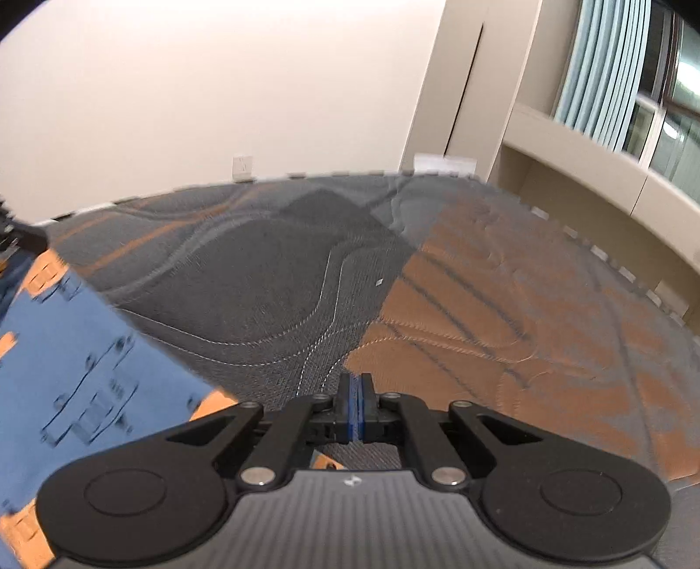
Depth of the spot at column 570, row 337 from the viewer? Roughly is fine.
It's about 36 cm away.
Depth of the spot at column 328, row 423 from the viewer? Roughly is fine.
It's about 9 cm away.
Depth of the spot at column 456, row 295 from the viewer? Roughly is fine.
It's about 37 cm away.
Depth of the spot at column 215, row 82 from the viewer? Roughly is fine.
It's about 93 cm away.
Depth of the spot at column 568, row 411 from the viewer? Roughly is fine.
It's about 26 cm away.
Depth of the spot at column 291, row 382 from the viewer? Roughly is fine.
It's about 23 cm away.
